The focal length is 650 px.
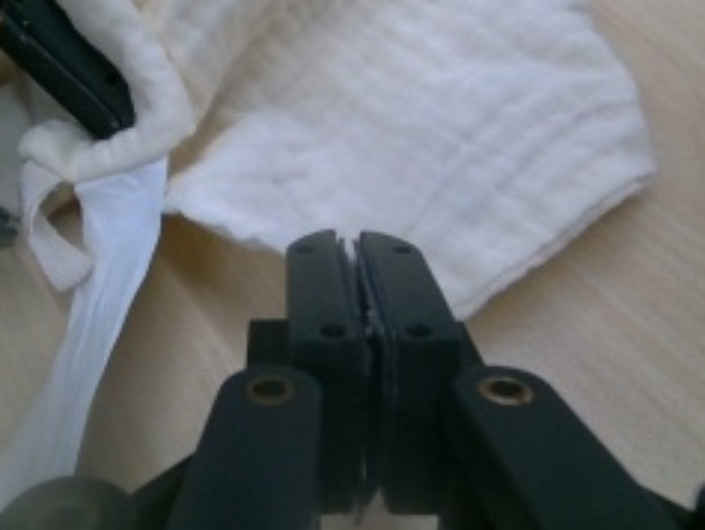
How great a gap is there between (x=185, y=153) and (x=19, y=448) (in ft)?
0.235

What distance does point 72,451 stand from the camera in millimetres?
126

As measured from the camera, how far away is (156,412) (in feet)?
0.429

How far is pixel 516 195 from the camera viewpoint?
129 millimetres

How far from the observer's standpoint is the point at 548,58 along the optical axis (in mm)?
149

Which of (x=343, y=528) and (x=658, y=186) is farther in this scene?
(x=658, y=186)

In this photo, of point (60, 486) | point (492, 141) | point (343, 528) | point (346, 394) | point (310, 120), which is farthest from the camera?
point (310, 120)

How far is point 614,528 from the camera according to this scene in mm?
53

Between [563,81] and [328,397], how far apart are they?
0.321ft

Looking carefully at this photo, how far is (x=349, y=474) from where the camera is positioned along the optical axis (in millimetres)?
80

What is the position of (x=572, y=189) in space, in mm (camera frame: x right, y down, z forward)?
(41, -14, 126)

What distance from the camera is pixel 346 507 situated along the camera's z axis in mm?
80

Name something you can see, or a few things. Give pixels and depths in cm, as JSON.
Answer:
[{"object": "cloth", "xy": [376, 55], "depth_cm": 16.4}, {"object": "strip", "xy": [93, 337], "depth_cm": 13.2}]

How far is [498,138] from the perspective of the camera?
0.450 feet

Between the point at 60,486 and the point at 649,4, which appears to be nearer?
the point at 60,486

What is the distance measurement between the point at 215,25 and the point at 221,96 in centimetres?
2.1

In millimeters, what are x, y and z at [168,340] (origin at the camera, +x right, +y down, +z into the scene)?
(-40, 16, 138)
